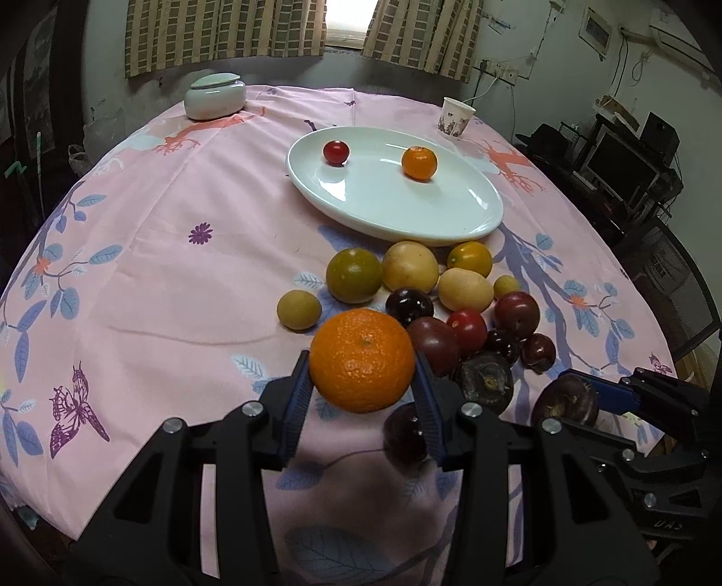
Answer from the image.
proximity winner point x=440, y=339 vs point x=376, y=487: Point x=376, y=487
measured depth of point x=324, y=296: 0.201m
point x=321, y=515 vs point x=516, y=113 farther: Point x=516, y=113
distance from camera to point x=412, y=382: 0.111m
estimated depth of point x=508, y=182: 0.406m
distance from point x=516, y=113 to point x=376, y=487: 1.606m
